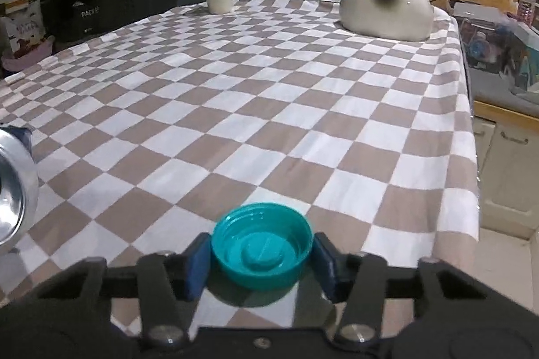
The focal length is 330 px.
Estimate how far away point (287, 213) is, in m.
0.153
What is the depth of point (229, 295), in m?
0.145
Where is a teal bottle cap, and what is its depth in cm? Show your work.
Position in the image: (262, 246)
Opposite edges: (262, 202), (262, 291)
Span in pixels = 291 - 202 = 89 px
Actual span ≈ 4.2 cm
Distance from the camera = focal length * actual span / span in pixels = 330 * 4.2 / 89 = 15.6 cm
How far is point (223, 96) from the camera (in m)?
0.333
